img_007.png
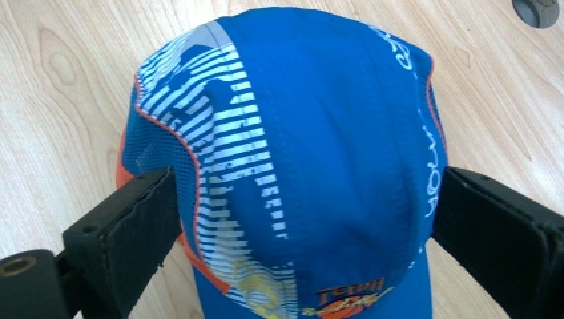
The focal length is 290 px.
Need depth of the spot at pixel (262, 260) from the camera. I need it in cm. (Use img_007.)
10.6
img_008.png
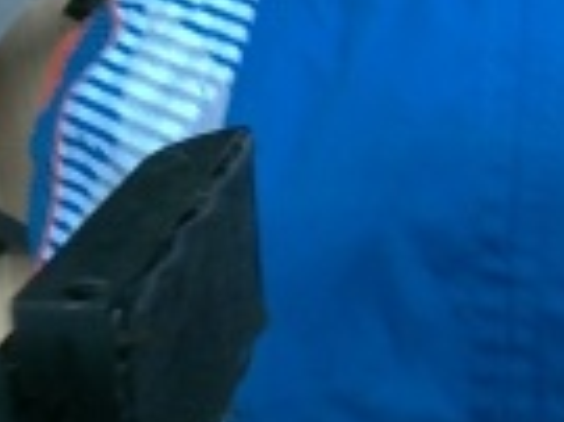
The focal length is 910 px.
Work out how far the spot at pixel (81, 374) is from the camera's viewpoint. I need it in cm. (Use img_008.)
7.1
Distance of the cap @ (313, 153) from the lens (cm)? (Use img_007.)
9.8
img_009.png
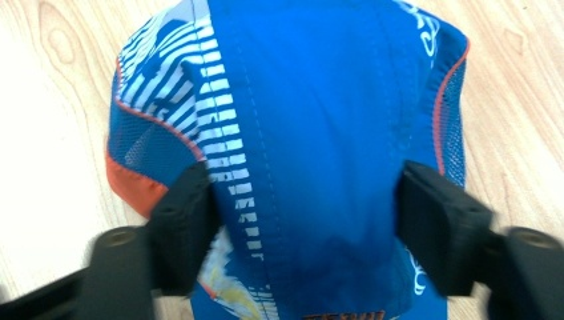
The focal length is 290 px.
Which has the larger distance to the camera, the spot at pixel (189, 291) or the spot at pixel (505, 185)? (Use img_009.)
spot at pixel (505, 185)
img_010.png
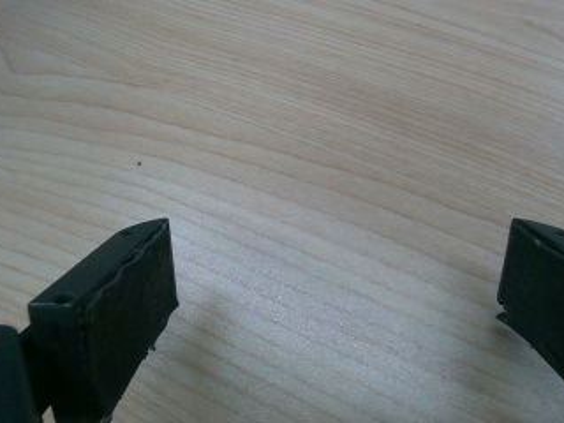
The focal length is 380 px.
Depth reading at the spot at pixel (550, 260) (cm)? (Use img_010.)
7.1
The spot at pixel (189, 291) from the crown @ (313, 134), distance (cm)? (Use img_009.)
5.1
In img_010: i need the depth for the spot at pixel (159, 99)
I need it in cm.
15.2
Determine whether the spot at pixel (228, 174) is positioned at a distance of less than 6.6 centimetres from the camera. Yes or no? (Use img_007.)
no
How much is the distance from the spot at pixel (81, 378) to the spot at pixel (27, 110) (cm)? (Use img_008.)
35.6
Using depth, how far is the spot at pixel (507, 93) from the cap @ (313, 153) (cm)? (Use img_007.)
23.9
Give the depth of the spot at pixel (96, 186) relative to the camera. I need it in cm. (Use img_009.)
17.7
